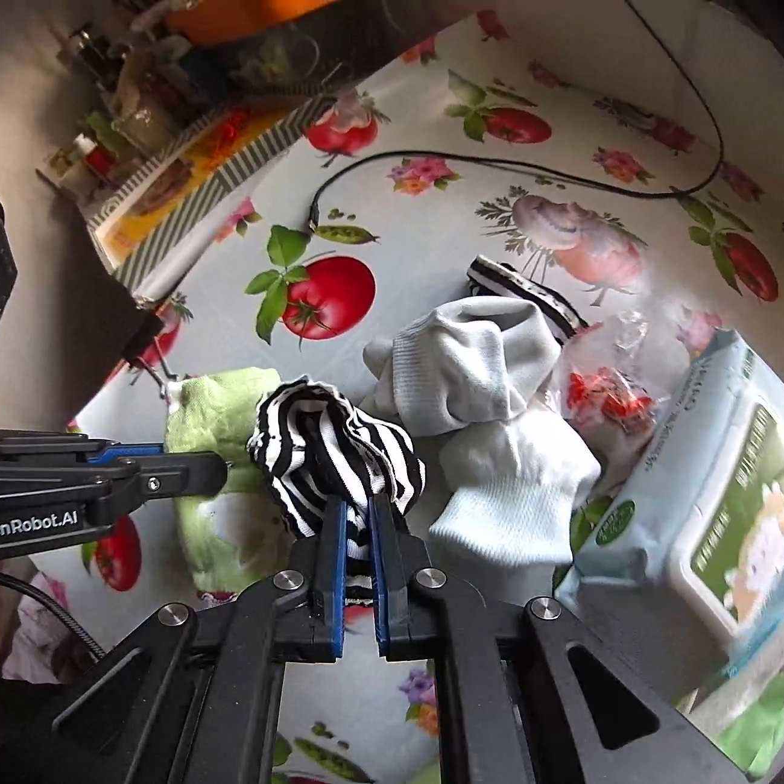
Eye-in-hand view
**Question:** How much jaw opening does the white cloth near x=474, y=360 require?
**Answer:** about 5.2 cm

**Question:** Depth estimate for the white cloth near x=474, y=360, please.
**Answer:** about 14.7 cm

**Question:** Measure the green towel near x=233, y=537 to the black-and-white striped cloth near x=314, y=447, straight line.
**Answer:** about 6.4 cm

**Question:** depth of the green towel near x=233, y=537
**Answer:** about 15.6 cm

